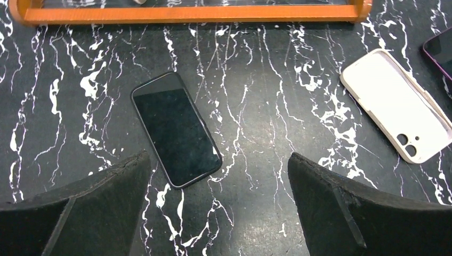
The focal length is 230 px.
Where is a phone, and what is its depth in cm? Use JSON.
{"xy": [188, 156], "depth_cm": 29.5}
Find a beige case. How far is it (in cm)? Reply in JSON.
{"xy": [401, 106], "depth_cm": 30.4}
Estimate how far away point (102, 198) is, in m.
0.090
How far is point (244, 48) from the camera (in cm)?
33.2
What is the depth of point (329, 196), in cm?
9.2
